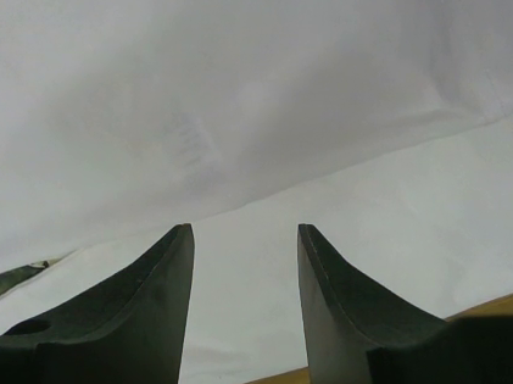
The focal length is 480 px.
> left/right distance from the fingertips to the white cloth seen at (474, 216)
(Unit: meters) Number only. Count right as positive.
+0.101
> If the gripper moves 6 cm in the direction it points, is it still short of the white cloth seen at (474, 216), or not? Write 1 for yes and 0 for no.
0
